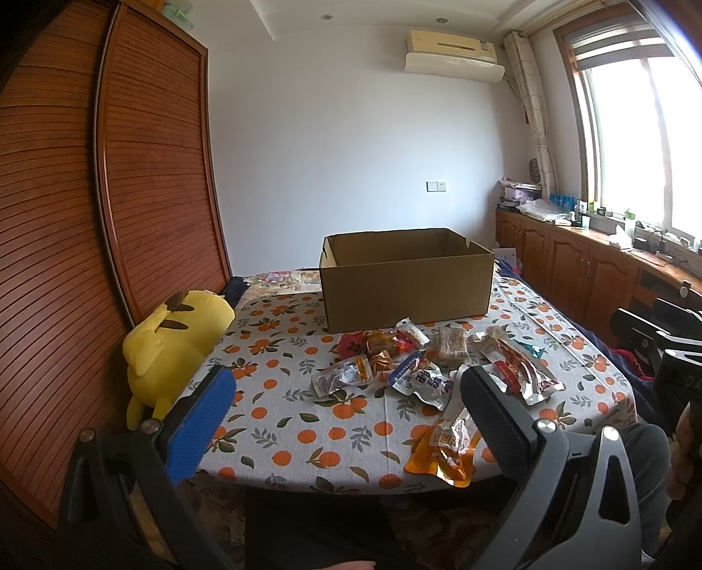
Measured from the camera, point x=231, y=335 is 49 cm away.
Measured from the camera, the farther of point x=207, y=460 and point x=361, y=98 is point x=361, y=98.
Comparing how far point x=252, y=116 and point x=233, y=408 are from the camera, the nearer is point x=233, y=408.
The distance between the lens and point x=443, y=82 is 170 cm.
Measured from the camera, point x=270, y=258 is 233 cm away.
A string stretched from point x=252, y=116 to point x=270, y=258 would measure 129 cm.
